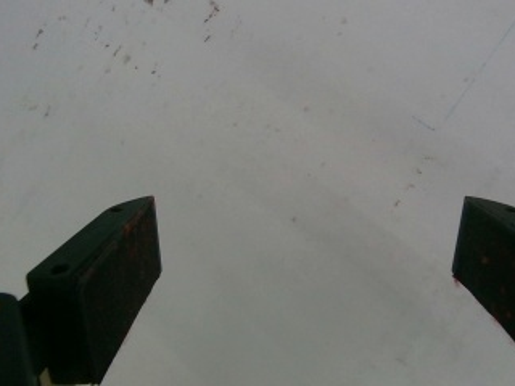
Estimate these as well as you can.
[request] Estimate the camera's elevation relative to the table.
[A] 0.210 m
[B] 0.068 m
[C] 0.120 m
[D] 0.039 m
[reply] [A]
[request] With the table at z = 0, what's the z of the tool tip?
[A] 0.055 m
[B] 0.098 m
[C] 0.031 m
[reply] [B]
